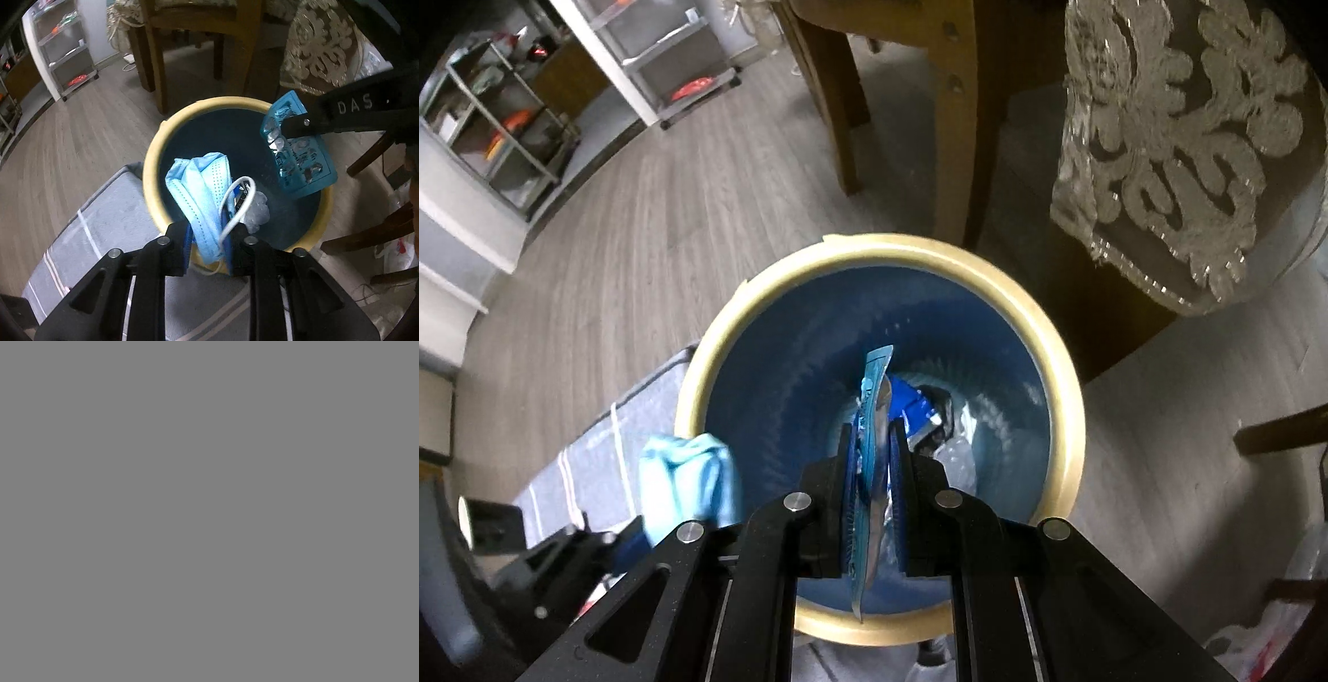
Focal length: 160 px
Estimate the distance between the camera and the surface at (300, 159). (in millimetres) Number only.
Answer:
128
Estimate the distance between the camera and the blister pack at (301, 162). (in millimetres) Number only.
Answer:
127
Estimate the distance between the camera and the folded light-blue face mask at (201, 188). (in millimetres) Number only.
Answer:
112
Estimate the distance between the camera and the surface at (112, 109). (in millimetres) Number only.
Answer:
651
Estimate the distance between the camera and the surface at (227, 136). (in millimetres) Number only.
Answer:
316
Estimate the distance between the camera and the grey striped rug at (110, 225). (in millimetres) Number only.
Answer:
183
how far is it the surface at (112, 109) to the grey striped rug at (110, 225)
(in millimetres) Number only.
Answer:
687
